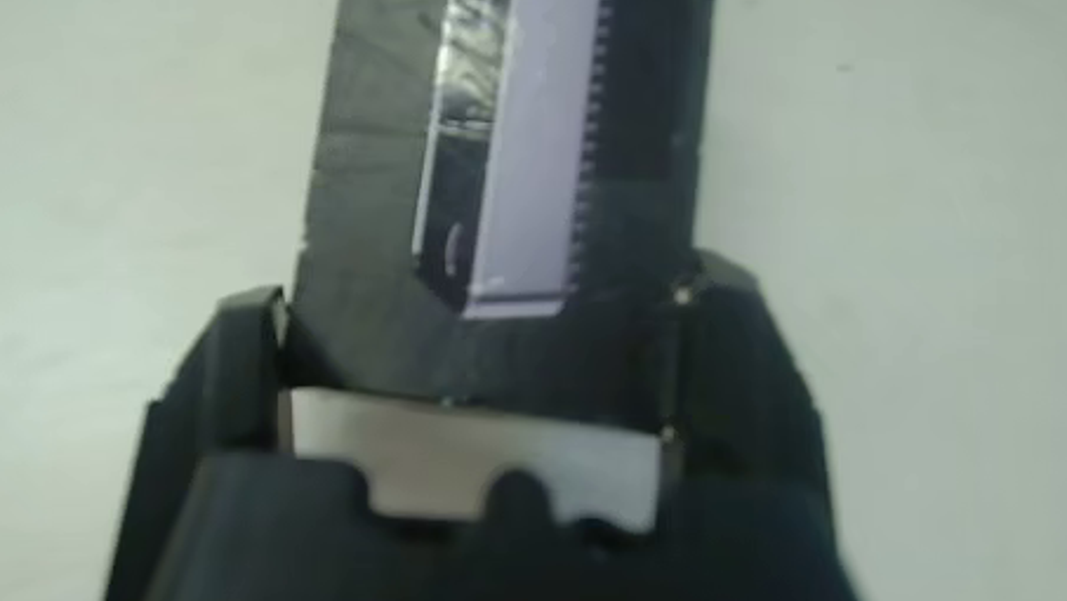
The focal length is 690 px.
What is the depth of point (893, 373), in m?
0.171
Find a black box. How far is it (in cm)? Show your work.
Pixel: (495, 258)
Edge pixels: (332, 55), (701, 104)
Size in the image = √((701 − 332)² + (104 − 55)²) = 372 px
Actual size ≈ 6.0 cm
Depth = focal length × actual size ÷ size in the image = 690 × 6.0 ÷ 372 = 11.1 cm
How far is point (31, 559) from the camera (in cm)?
13.7
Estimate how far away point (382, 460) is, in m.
0.149
